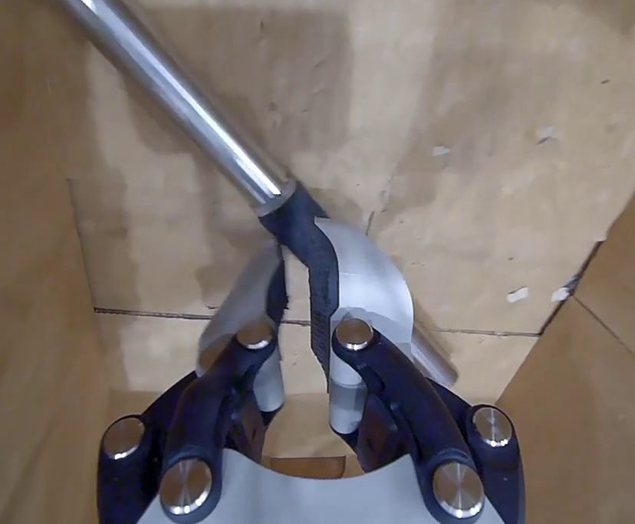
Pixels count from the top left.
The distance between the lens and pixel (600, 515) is 161 millimeters.
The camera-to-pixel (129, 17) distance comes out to 99 millimeters.
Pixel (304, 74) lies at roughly 113 millimeters from the camera.
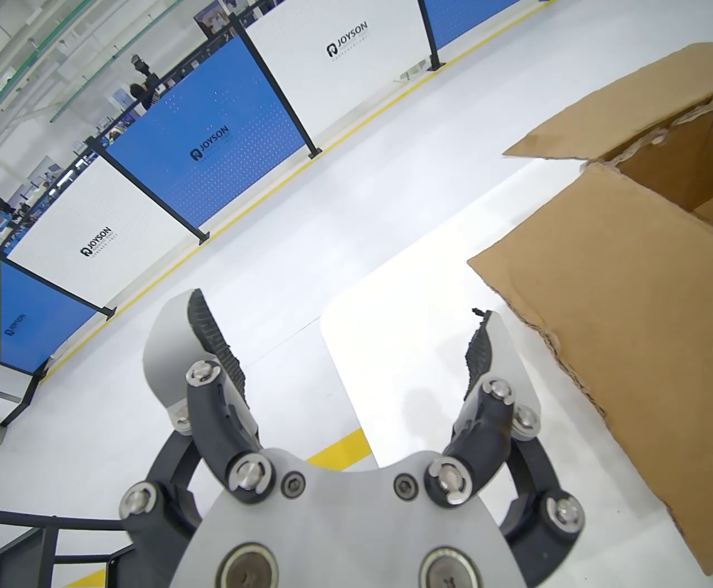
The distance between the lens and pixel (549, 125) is 267 millimeters.
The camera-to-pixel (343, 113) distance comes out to 2443 millimeters.
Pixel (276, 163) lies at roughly 2508 millimeters from the camera.
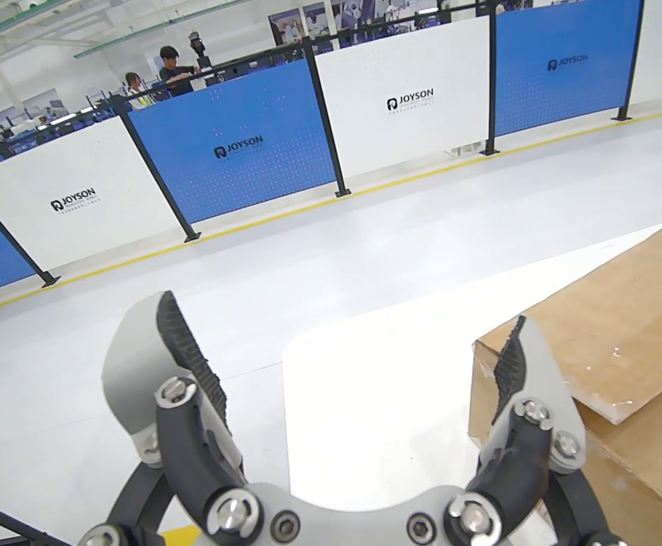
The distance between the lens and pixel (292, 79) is 2522 millimeters.
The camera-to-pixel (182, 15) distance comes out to 5149 millimeters.
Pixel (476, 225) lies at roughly 2020 millimeters from the camera.
